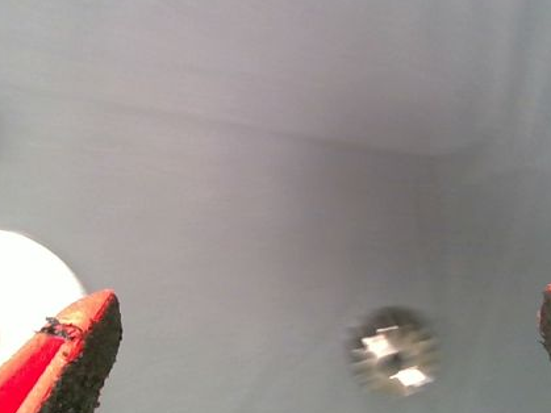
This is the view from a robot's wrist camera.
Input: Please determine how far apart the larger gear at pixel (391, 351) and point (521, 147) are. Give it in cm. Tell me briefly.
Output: The distance is about 16.1 centimetres.
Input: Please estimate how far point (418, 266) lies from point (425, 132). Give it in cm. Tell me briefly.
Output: Around 9.0 centimetres.
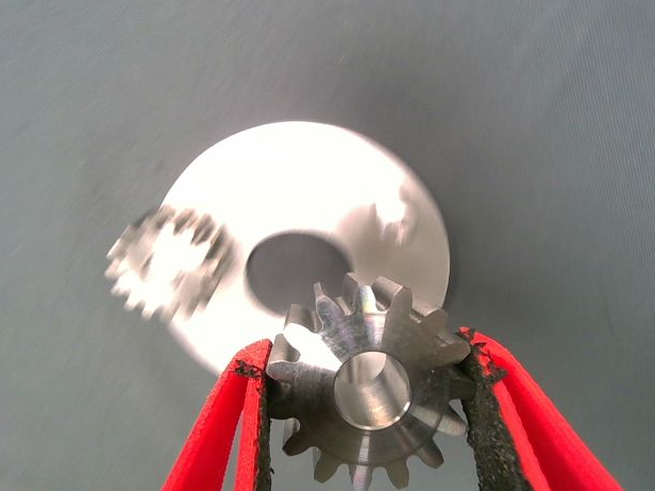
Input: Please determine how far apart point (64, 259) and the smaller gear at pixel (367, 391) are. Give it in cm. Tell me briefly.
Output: The distance is about 15.5 centimetres.
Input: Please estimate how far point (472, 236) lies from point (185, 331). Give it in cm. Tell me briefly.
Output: Around 14.2 centimetres.
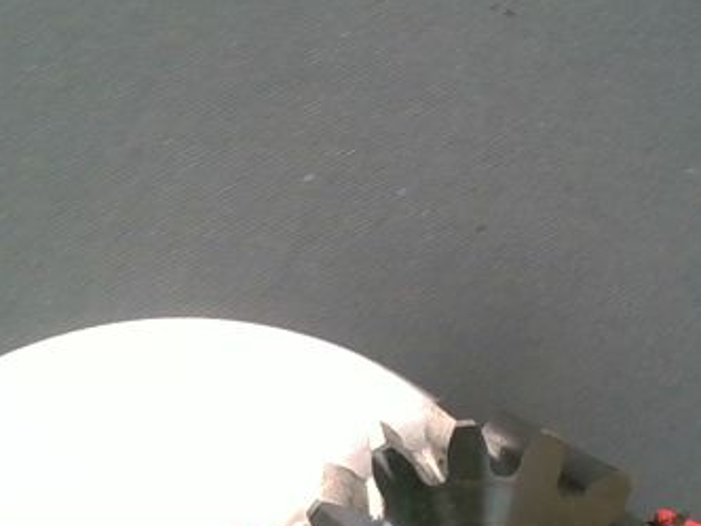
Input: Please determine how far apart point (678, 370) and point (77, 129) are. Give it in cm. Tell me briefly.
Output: The distance is about 11.5 centimetres.
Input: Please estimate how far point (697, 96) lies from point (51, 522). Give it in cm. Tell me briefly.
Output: Around 13.6 centimetres.
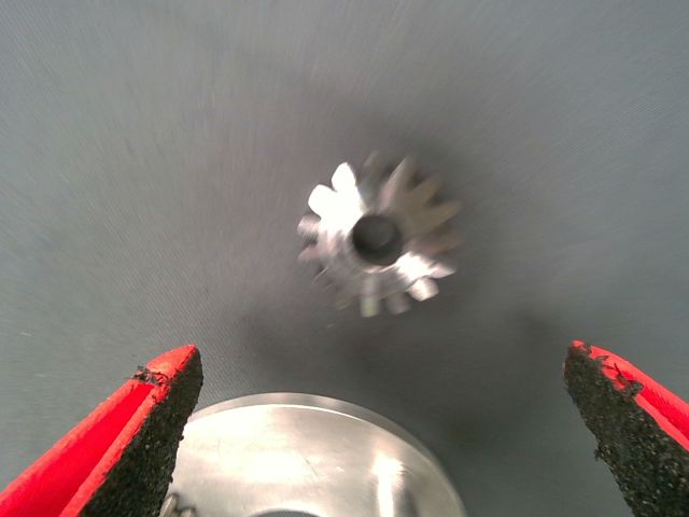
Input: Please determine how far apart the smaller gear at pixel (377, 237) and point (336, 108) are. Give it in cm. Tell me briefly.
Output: The distance is about 4.0 centimetres.
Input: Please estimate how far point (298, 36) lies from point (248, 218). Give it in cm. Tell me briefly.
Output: Around 5.5 centimetres.
